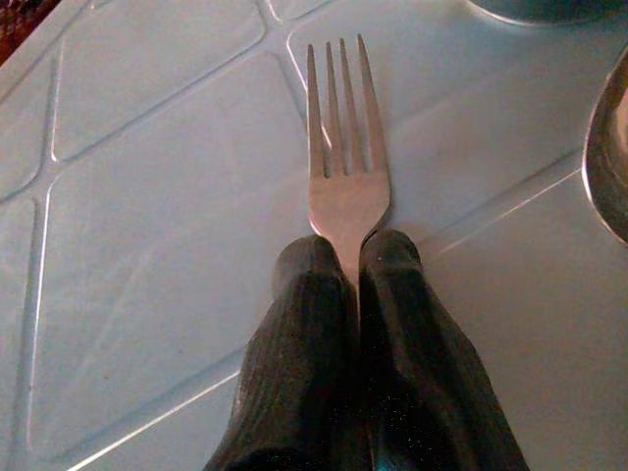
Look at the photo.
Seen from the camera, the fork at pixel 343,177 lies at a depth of 4.6 inches.
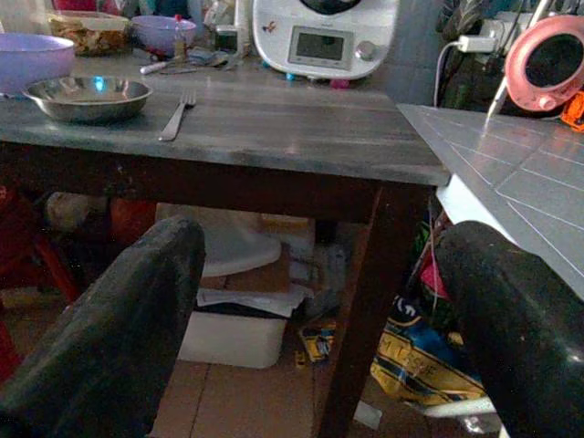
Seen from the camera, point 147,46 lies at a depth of 31.0 inches.
